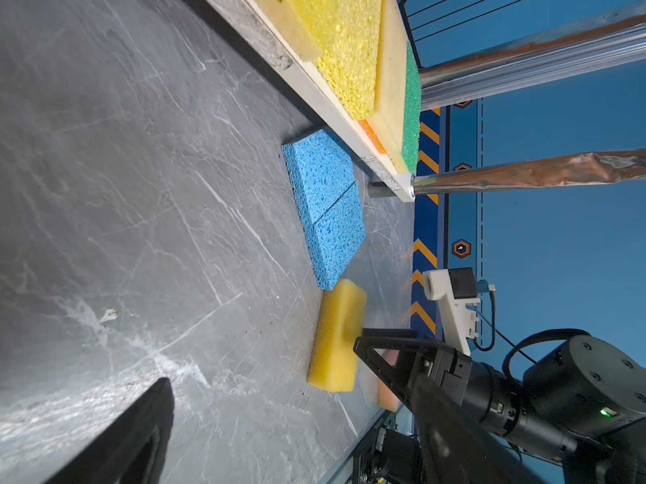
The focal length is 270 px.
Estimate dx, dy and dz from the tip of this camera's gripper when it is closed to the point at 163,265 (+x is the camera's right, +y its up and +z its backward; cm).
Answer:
(-8.3, 3.6, -5.6)

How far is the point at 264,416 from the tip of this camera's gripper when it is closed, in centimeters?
17.1

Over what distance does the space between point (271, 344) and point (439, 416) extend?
0.179m

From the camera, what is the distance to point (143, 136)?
0.138 m

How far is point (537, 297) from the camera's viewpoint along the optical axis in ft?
2.248

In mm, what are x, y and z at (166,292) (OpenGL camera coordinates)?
(-93, -28, -152)

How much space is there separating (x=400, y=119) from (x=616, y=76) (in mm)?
728

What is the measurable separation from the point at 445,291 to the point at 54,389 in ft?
1.043

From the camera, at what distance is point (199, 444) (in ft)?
0.575

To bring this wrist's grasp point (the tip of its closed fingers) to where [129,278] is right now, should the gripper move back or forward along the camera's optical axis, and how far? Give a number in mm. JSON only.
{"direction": "forward", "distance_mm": 40}

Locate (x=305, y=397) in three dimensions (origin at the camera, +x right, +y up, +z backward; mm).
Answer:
(-20, -154, -290)

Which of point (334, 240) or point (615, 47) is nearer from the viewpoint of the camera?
point (334, 240)

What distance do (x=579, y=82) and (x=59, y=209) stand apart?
97.8 cm

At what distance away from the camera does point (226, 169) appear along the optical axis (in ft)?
0.623

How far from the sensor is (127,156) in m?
0.132

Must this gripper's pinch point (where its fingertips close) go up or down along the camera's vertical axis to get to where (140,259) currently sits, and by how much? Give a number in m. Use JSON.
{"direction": "up", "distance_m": 0.041}

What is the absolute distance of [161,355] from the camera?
15.1cm

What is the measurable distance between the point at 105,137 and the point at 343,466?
17.58 inches

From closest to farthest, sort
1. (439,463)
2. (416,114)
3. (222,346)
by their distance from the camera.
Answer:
(439,463) < (222,346) < (416,114)

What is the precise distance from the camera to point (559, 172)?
1.126 ft

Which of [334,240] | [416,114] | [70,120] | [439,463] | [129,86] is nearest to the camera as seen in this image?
[439,463]

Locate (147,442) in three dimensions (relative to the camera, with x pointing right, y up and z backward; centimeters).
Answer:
(-5.1, -5.4, -7.4)

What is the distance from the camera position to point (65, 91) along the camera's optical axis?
0.109 meters

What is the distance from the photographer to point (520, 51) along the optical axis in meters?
0.375

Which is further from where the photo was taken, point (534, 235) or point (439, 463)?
point (534, 235)

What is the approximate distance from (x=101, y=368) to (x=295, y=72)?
18.5cm

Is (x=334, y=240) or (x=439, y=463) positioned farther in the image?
(x=334, y=240)
